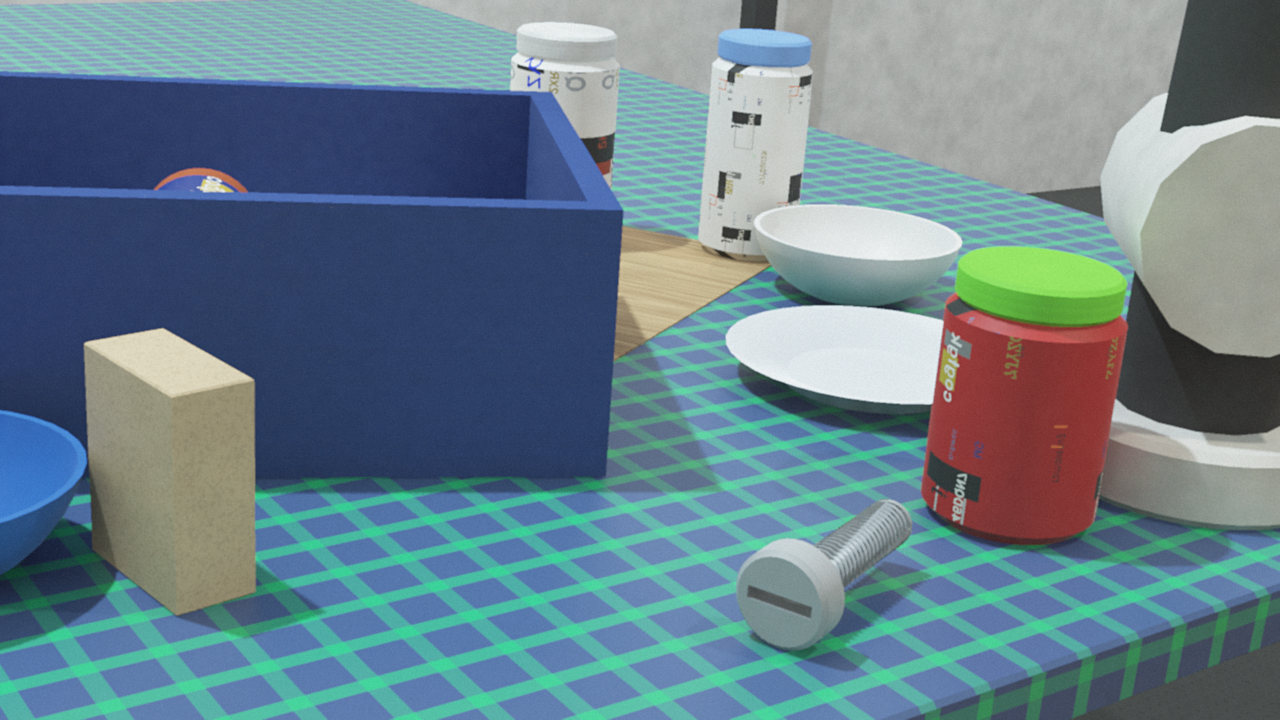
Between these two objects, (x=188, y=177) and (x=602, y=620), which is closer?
(x=602, y=620)

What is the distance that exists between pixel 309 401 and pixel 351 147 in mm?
253

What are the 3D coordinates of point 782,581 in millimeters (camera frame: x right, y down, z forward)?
(50, 78, 601)

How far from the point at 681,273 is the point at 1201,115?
399 millimetres

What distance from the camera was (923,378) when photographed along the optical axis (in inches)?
34.99

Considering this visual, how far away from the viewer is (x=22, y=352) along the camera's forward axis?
685 millimetres

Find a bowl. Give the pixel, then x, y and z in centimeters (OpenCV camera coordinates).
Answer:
(858, 240), at (13.9, -7.6, 108.4)

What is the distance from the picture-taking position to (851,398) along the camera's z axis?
82.3 centimetres

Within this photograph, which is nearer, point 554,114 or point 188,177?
point 188,177

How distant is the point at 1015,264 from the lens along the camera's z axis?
0.70 metres

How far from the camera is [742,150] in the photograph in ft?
3.49

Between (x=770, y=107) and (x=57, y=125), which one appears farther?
(x=770, y=107)

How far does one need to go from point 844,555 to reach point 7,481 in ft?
1.06

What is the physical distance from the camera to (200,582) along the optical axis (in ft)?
1.99

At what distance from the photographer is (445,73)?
5.451 feet

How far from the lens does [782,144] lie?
1.06 metres

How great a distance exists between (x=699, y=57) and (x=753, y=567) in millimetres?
3201

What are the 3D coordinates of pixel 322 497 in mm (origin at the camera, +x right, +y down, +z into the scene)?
(-132, 57, 707)
